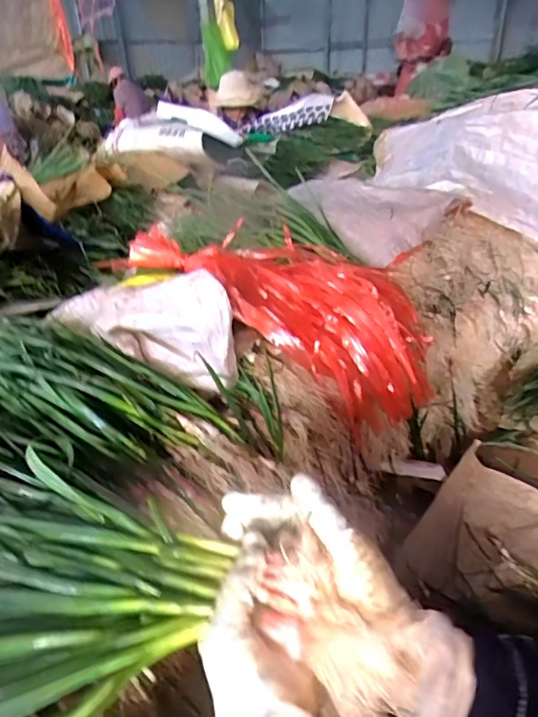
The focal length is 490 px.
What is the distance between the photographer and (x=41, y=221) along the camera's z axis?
49.48 inches

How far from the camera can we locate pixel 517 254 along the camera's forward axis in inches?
57.16

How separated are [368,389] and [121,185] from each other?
85.7cm

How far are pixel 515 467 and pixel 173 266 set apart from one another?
969 millimetres

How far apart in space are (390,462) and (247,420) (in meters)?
0.519

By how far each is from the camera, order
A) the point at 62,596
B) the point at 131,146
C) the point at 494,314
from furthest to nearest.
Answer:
the point at 131,146, the point at 494,314, the point at 62,596

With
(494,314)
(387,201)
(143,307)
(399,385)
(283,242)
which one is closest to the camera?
(143,307)

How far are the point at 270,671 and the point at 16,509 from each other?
10.55 inches

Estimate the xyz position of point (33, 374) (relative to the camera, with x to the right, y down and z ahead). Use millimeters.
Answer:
(-301, 21, 631)

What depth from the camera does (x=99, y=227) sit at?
3.970ft

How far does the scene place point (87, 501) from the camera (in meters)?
0.385

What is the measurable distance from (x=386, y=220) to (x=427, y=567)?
2.245ft

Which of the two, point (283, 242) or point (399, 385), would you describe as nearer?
point (399, 385)

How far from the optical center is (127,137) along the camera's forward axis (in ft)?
5.237

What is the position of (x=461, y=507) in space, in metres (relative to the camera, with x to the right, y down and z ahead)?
(0.427, 0.330, 1.097)

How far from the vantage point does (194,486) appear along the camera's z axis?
1.926 ft

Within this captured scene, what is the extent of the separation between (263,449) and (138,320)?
9.19 inches

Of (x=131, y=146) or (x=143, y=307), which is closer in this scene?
(x=143, y=307)

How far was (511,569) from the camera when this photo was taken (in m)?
0.966

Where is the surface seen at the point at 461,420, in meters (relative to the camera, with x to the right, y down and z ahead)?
(0.525, 0.168, 1.349)

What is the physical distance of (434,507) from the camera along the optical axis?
1.084 m

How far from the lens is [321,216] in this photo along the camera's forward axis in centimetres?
100.6

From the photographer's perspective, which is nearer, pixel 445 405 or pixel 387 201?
pixel 387 201
